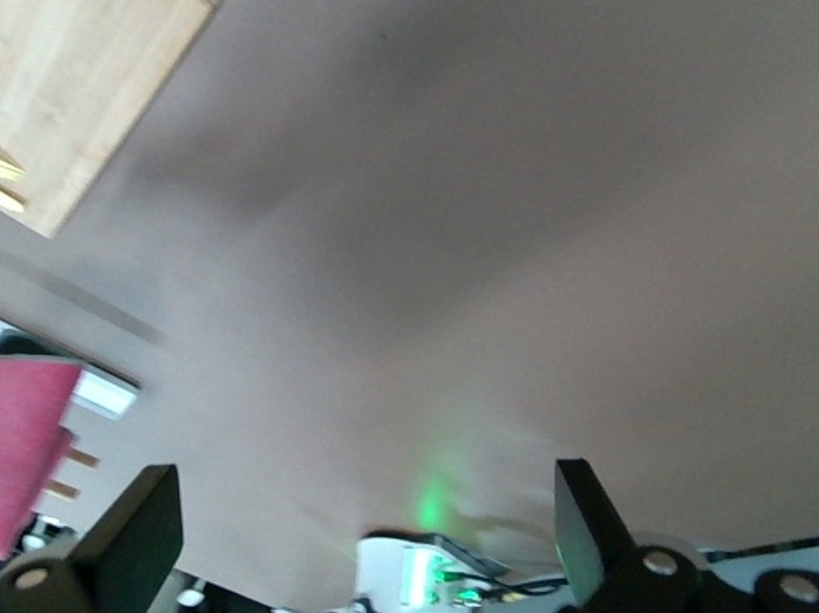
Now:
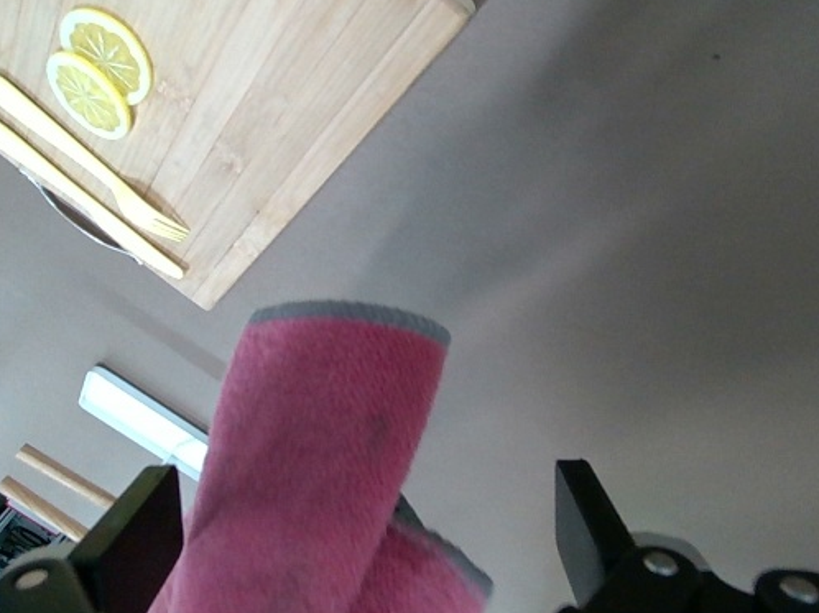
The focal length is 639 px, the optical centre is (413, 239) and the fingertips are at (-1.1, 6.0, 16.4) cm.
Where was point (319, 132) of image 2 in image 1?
[119, 89]
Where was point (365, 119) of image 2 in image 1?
[152, 80]
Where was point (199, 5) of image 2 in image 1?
out of view
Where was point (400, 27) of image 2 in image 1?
[165, 13]
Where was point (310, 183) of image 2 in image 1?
[118, 129]
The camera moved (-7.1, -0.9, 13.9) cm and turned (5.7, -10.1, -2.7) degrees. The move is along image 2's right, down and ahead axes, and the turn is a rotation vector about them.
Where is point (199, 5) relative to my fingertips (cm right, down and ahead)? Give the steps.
Match in image 1: out of view, so can't triangulate
Estimated depth ~ 32.4 cm
Right of the camera = (x - centre x) * depth / focal length = (199 - 413) * 32.4 / 639 = -10.9 cm
Down from the camera = (y - centre y) * depth / focal length = (5 - 239) * 32.4 / 639 = -11.9 cm
Offset = (right, down, depth) - fingertips = (-10.9, -11.9, 32.4) - (-1.1, 6.0, 16.4) = (-9.8, -17.9, 16.0) cm
Between the fingers? no
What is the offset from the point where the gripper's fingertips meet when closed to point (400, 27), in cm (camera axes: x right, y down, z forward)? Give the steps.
Match in image 1: (165, 13)
Lens distortion: small
With the camera's turn undone = (165, 13) rotated by (-5.7, 10.1, 2.7) degrees = (301, 83)
Shift in x = 301 - 400 = -99 px
Pixels from centre = 301 - 413 = -112 px
Depth = (focal length * move right - pixels from centre * move ahead) / shift = (639 * (-7.1) - (-112) * 13.9) / (-99) = (-4536.9 - (-1556.8)) / (-99) = -2980.1 / (-99) = 30.1 cm
Right of the camera = (x - centre x) * depth / focal length = (400 - 413) * 30.1 / 639 = -0.6 cm
Down from the camera = (y - centre y) * depth / focal length = (27 - 239) * 30.1 / 639 = -10.0 cm
Offset = (right, down, depth) - fingertips = (-0.6, -10.0, 30.1) - (-1.1, 6.0, 16.4) = (0.5, -16.0, 13.7) cm
Between the fingers? no
